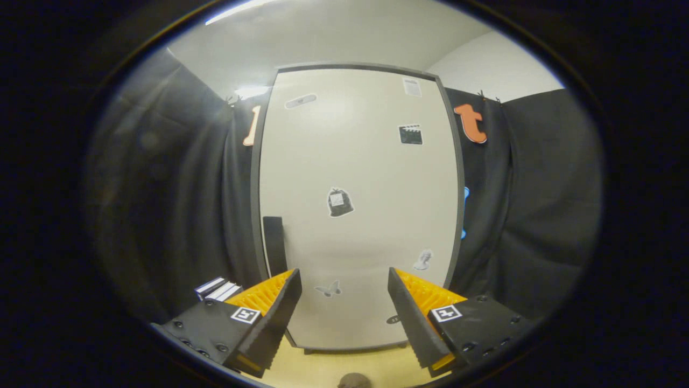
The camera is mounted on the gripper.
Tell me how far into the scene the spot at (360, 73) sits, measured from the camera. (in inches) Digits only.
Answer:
10.6
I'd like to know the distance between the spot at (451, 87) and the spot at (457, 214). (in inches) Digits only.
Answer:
45.2
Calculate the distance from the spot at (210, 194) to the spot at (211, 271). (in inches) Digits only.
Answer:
19.7
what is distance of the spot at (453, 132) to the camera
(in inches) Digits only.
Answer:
11.3
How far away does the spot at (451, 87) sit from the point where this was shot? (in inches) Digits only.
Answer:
31.1
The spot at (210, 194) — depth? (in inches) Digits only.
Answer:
29.9
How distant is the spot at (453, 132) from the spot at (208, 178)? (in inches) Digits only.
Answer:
43.0
